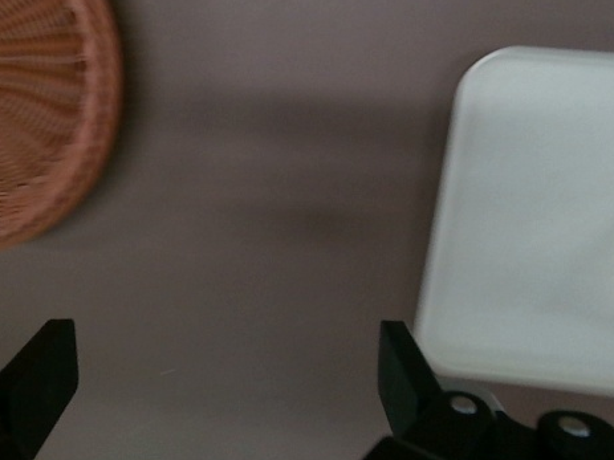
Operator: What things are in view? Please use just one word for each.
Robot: Basket, tray, gripper
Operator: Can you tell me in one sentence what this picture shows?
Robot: A robot's black gripper is over a plain greyish-brown surface with a round woven basket at the upper left and a white rectangular tray on the right.
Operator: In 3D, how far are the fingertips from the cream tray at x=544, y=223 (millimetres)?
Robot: 312 mm
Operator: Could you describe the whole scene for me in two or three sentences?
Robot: The camera looks down on a smooth greyish-brown surface that is mostly empty in the middle. Part of a round, orange-brown woven basket shows at the upper left, and a white tray with rounded corners runs off the right edge. The black fingers of a gripper reach in from the bottom.
